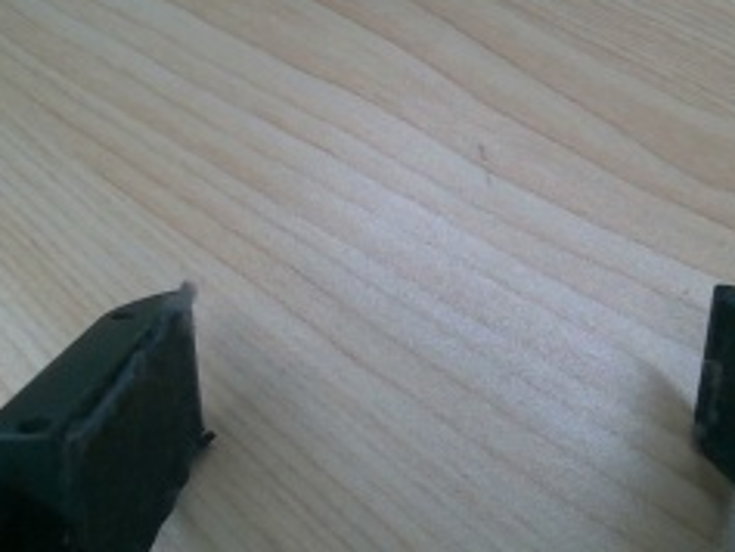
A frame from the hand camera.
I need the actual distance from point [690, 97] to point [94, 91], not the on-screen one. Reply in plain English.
Measured in 3D, the distance from point [690, 97] to point [94, 91] is 12.3 cm.
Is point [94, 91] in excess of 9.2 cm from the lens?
Yes.
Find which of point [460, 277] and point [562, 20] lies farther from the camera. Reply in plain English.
Between point [460, 277] and point [562, 20], the greater distance from the camera belongs to point [562, 20].
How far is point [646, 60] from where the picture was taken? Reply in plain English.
From the viewpoint of this photo, point [646, 60] is 14.4 cm away.
